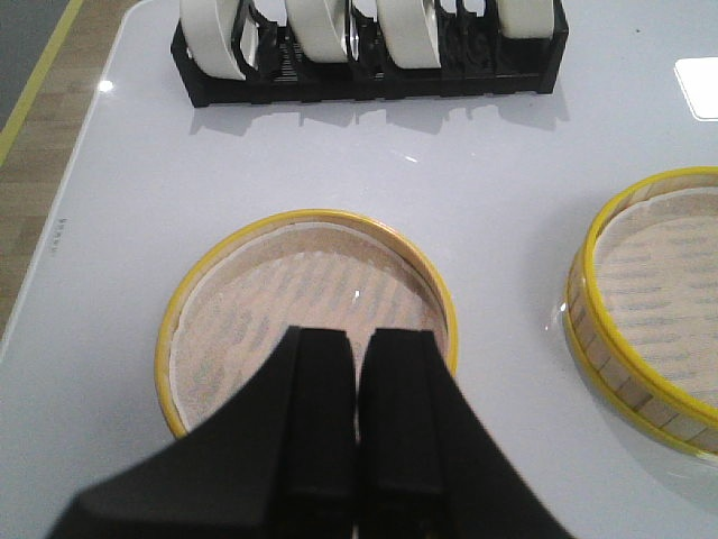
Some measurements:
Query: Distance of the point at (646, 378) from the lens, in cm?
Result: 36.3 cm, roughly.
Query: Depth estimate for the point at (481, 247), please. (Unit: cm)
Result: Depth: 50.5 cm.
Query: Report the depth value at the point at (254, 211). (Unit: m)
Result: Somewhere near 0.549 m.
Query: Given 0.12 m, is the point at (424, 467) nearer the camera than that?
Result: yes
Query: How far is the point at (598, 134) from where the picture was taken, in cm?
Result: Its depth is about 56.9 cm.
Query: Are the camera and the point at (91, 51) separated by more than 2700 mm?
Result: no
